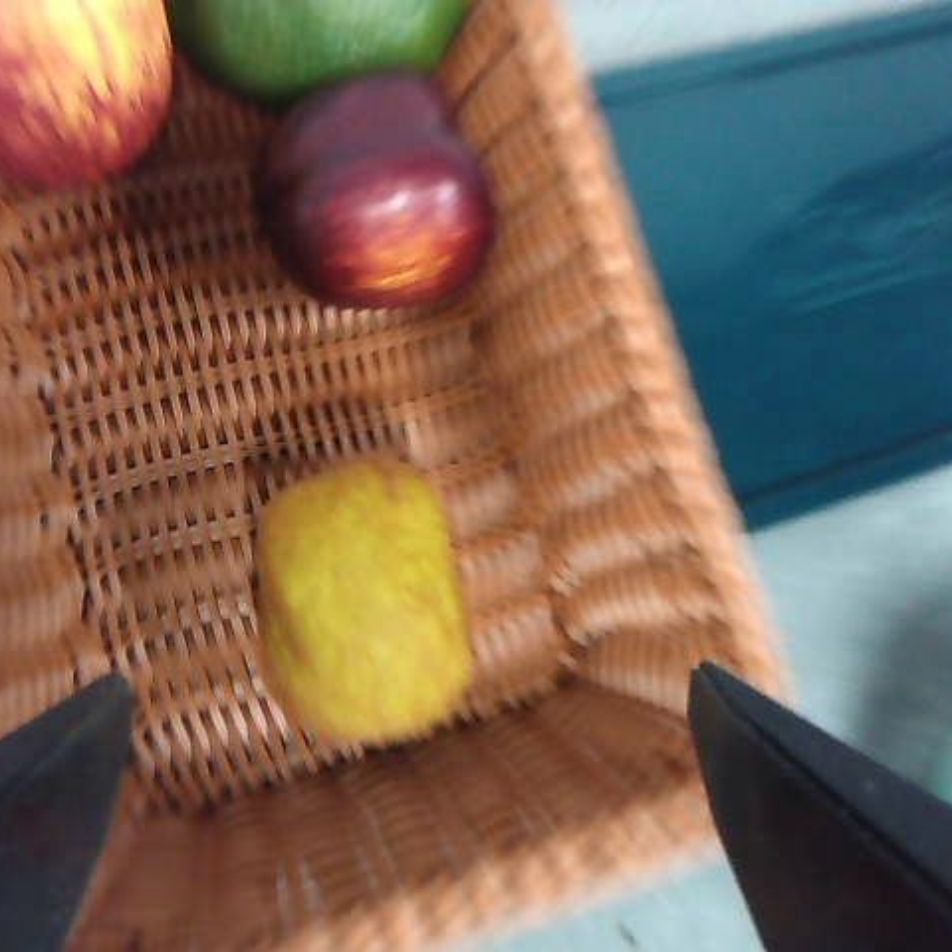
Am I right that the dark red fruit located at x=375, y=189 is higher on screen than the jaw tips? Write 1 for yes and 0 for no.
1.
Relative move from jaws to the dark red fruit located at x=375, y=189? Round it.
Left by 0.01m; up by 0.06m; forward by 0.13m.
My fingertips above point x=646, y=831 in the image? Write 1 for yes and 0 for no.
1.
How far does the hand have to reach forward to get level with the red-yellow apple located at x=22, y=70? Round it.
0.13m.
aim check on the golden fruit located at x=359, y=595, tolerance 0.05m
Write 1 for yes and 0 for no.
1
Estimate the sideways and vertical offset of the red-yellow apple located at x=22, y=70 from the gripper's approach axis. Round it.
Left by 0.09m; up by 0.09m.
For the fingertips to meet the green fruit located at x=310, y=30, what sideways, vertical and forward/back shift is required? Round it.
Left by 0.03m; up by 0.10m; forward by 0.16m.
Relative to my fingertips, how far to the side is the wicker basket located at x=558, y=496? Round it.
Right by 0.04m.
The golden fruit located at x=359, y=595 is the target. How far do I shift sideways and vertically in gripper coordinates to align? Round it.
Left by 0.01m; down by 0.03m.
